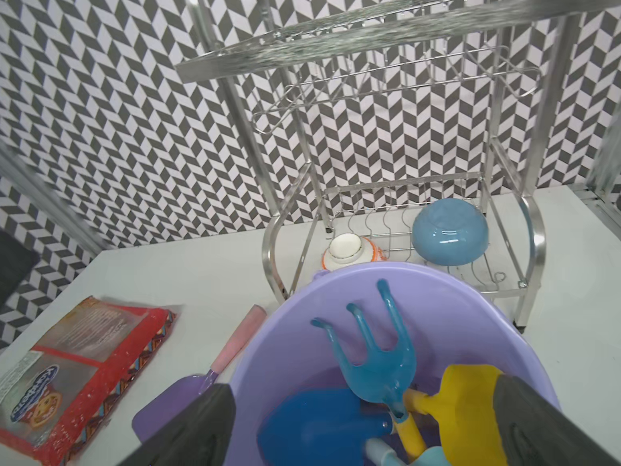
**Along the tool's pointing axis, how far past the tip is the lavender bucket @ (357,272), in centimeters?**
13.8

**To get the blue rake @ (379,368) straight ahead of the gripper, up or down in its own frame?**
down

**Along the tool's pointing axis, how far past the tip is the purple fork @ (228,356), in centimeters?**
21.8

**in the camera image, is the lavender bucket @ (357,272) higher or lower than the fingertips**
higher

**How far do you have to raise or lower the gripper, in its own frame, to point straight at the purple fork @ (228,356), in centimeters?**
down 23.9

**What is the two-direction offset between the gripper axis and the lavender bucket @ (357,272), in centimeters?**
right 0.9, then down 4.5

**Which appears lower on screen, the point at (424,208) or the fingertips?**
the fingertips

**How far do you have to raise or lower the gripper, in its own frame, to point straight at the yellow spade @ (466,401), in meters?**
down 0.121

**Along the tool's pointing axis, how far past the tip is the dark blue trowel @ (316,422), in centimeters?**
7.6

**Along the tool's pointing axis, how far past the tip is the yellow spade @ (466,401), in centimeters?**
7.8

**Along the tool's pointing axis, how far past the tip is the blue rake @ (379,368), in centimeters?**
10.9

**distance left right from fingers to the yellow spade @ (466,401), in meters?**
right 0.096

